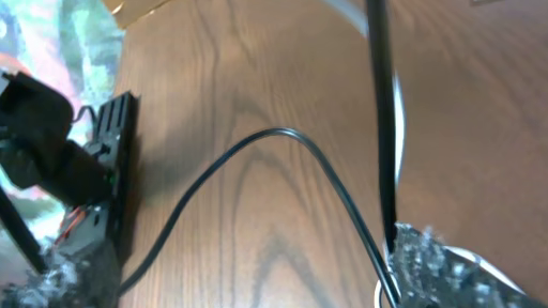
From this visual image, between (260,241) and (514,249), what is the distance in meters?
0.18

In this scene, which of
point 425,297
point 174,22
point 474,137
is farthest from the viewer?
point 174,22

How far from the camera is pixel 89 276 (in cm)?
7.3

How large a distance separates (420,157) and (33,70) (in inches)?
36.96

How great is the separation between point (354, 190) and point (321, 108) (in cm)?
11.2

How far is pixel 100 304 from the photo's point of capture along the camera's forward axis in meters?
0.08

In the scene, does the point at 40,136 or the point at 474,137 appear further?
the point at 40,136

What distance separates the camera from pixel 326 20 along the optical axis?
479 millimetres

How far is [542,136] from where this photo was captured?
270 millimetres

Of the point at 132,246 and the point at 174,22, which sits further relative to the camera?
the point at 174,22

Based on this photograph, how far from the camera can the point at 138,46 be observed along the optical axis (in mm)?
696

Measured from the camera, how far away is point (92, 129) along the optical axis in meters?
0.51

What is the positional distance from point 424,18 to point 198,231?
34.1 cm

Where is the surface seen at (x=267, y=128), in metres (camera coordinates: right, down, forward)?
(-0.008, -0.028, 0.389)

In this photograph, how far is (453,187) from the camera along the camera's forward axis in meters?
0.27

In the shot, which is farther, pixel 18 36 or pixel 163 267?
pixel 18 36

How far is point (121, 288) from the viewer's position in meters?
0.33

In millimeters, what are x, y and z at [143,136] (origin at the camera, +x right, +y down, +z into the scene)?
(-184, -25, 477)

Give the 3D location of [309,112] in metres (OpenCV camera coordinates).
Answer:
(0.038, -0.045, 0.379)

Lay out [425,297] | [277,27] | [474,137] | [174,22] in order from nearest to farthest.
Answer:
[425,297] → [474,137] → [277,27] → [174,22]

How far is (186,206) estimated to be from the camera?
36.1 centimetres

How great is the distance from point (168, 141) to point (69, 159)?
130 mm

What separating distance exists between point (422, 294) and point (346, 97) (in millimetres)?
309
